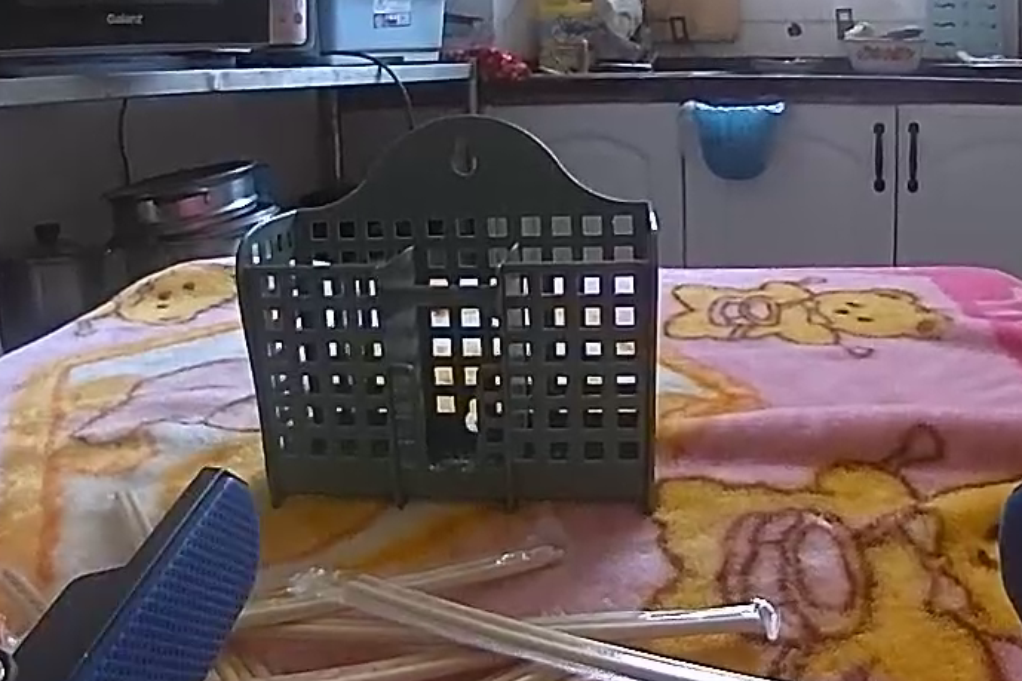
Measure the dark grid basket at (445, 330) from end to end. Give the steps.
True size ≈ 17.5 cm
Edges: (446, 499), (449, 119)
Size in the image = √((449 - 446)² + (499 - 119)²) = 380 px
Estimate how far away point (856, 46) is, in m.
1.97
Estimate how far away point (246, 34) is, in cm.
105.0
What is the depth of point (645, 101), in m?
1.77
